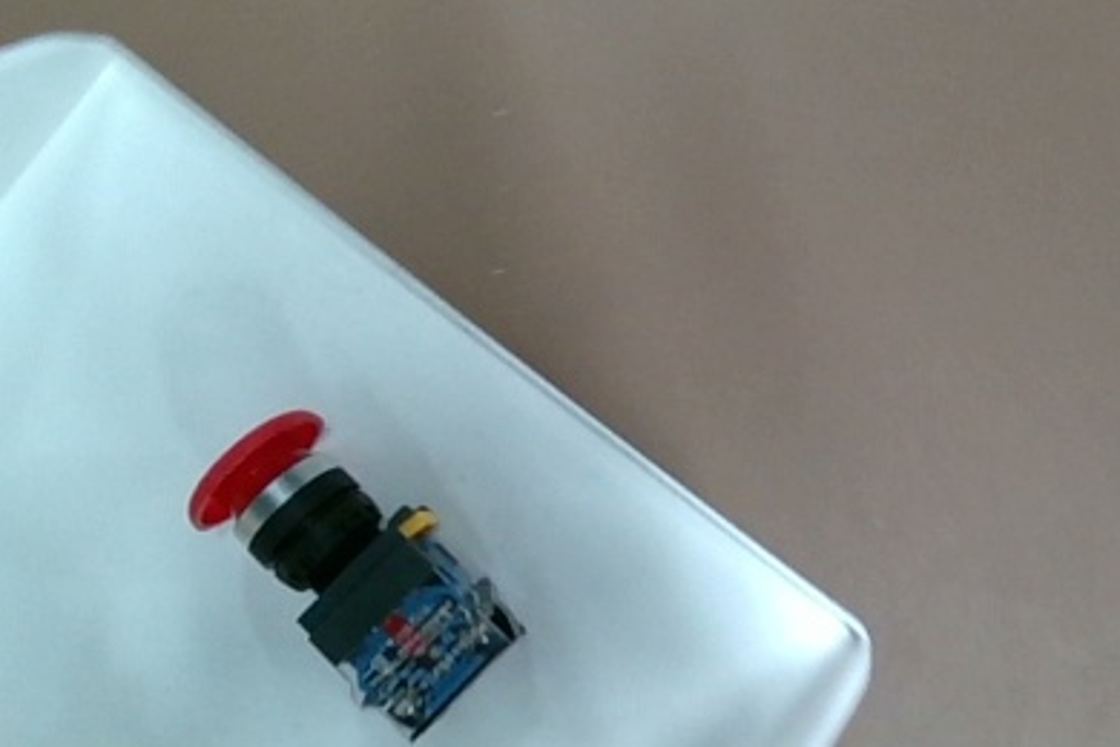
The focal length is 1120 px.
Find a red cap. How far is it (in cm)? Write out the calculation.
Position in the image: (280, 441)
Edges: (191, 517), (311, 414)
Apparent size = sqrt((311 - 191)^2 + (517 - 414)^2) = 158 px
True size ≈ 3.6 cm
Depth = focal length * true size / apparent size = 1120 * 3.6 / 158 = 25.5 cm
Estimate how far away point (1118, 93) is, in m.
0.421
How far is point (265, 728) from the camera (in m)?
0.283
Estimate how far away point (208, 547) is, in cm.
28.6
